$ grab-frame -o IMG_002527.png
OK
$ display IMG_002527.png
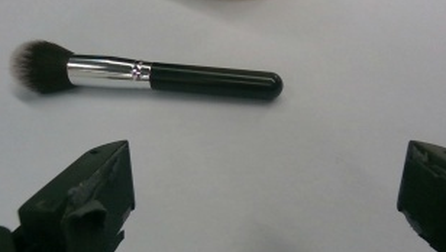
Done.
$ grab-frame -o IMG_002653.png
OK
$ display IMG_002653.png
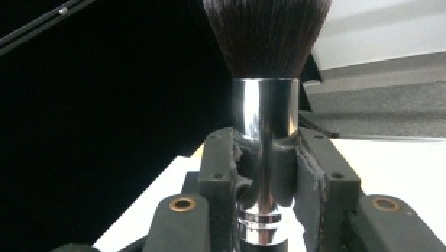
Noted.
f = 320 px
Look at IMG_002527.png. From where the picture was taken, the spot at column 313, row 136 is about 0.178 meters away.
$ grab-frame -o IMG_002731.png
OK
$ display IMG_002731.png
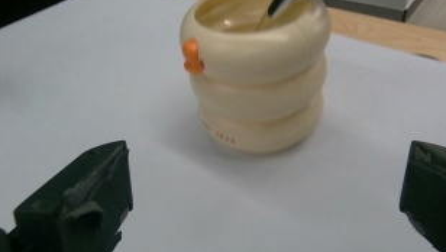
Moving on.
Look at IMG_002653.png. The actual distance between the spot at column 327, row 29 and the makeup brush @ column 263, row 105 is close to 1.761 meters.
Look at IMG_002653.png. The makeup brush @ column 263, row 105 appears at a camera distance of 0.093 meters.
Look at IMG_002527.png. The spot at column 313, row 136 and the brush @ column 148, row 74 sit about 0.104 meters from each other.
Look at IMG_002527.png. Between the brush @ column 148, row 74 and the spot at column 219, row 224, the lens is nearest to the spot at column 219, row 224.
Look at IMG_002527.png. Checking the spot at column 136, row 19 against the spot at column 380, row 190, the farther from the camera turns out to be the spot at column 136, row 19.
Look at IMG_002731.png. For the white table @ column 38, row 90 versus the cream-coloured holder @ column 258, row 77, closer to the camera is the cream-coloured holder.
